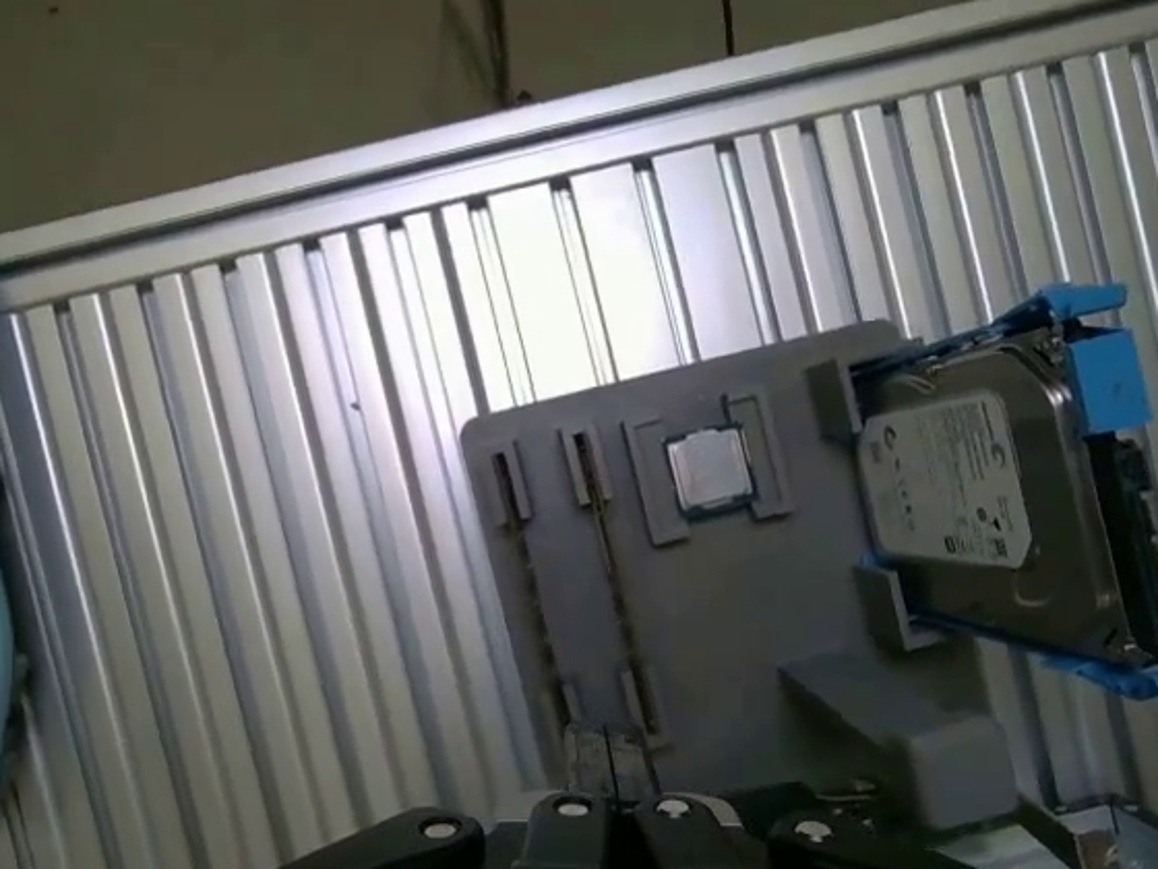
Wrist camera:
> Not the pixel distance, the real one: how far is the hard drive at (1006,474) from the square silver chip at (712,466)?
around 12.5 cm
